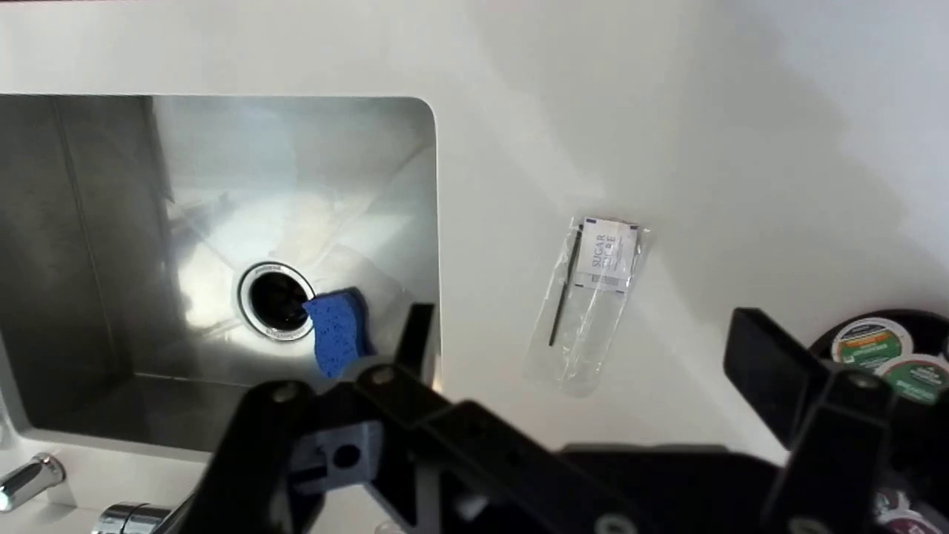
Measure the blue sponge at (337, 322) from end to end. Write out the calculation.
True size ≈ 10.0 cm
Edges: (330, 293), (348, 363)
Size in the image = √((348 - 330)² + (363 - 293)²) = 72 px
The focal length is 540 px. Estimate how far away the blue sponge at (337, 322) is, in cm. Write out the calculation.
Depth = focal length · true size / size in the image = 540 · 10.0 / 72 = 75.0 cm
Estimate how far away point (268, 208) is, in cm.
71.7
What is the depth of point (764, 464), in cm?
9.1
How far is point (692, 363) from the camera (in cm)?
48.7
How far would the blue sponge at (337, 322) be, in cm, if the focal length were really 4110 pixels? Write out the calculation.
Depth = focal length · true size / size in the image = 4110 · 10.0 / 72 = 570.8 cm
